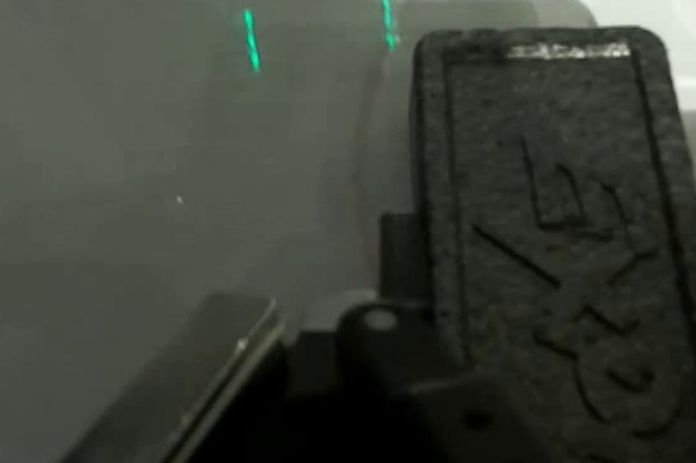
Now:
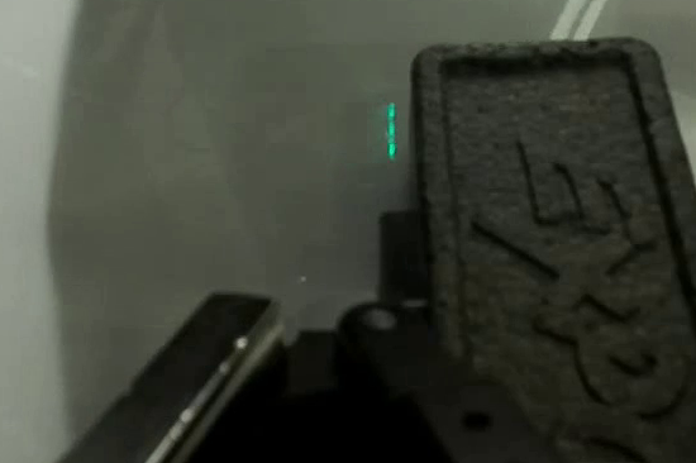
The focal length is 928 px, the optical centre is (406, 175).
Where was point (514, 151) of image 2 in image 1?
moved
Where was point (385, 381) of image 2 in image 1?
on the gripper
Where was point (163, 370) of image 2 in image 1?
on the gripper
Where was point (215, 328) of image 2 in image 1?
on the gripper
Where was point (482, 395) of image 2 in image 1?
on the gripper
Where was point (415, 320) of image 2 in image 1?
on the gripper
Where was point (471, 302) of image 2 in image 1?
moved
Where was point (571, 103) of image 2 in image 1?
moved
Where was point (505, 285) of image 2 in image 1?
moved
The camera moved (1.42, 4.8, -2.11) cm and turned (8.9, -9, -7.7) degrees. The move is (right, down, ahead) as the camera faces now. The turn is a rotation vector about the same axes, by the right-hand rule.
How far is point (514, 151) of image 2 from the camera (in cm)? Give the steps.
In image 1: it moved, so can't triangulate
Depth by eye: about 16.9 cm
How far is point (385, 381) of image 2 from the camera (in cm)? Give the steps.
In image 1: it moves with the camera, so can't triangulate
Depth by eye: about 10.4 cm
